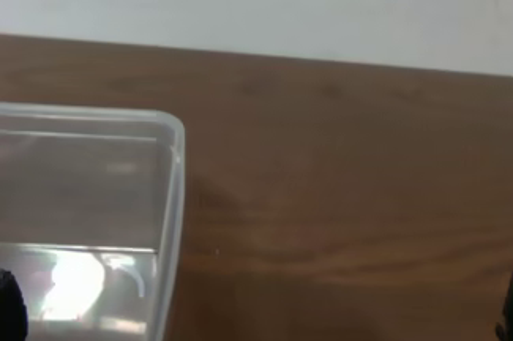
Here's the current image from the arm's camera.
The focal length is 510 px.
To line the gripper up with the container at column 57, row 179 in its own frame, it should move 116 mm to the left and 82 mm down.
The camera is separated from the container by 298 mm.
